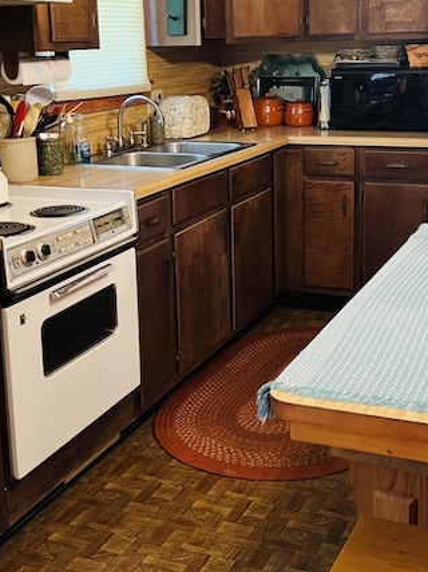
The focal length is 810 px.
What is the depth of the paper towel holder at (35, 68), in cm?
305.1
